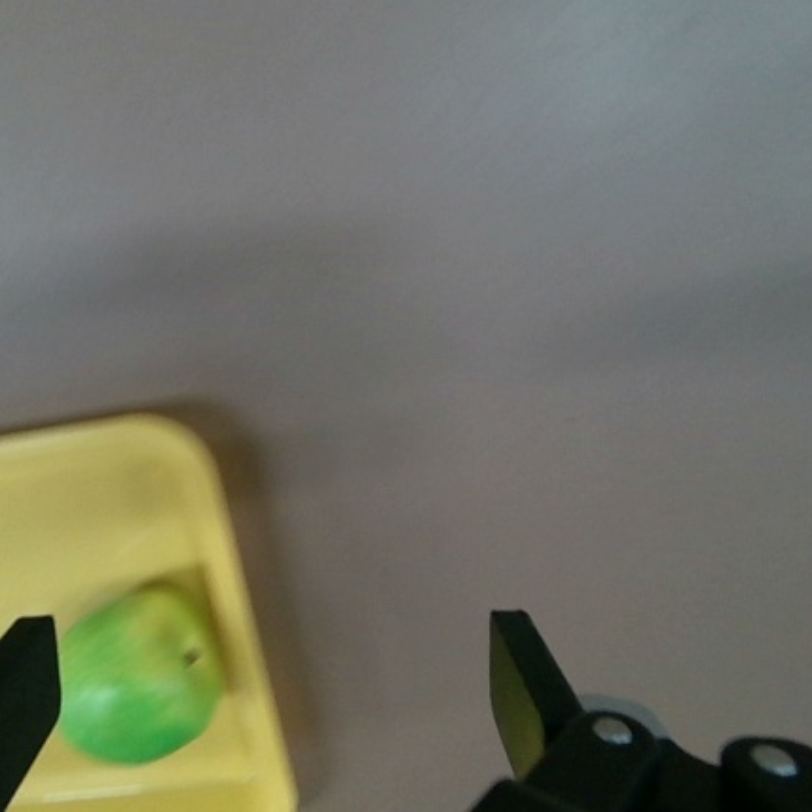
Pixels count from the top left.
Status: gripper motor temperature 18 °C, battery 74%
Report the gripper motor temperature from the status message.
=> 18 °C
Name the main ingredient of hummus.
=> Chickpeas
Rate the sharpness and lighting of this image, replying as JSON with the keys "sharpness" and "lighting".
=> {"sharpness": "slightly blurry", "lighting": "dim and soft"}
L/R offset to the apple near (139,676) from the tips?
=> 7.3 cm left
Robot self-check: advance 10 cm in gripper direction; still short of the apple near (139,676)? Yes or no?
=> Yes
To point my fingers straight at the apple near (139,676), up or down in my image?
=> Down
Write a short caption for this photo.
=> Green fruit in a yellow tray
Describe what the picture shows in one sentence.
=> A green, rounded fruit sits in a yellow container on a plain greyish surface, with the black fingers of a gripper at the bottom of the view.
